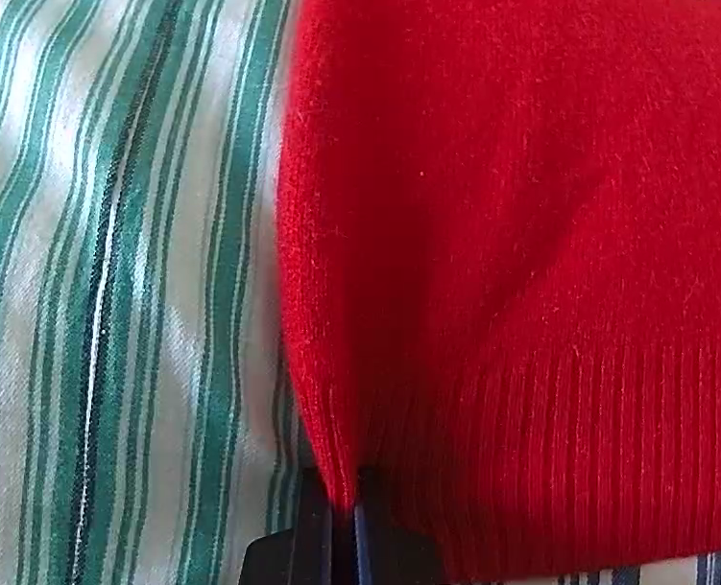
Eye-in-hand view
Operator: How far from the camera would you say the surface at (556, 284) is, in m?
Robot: The camera is 0.109 m from the surface at (556, 284).
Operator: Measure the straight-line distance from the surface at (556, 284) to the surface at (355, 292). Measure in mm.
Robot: approx 38 mm
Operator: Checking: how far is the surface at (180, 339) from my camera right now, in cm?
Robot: It's 10.7 cm away.
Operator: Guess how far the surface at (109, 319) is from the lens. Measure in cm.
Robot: Looks like 10.6 cm.
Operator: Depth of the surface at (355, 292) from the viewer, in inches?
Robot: I'd estimate 4.1 in.
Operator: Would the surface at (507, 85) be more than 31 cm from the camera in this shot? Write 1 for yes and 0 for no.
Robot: 0
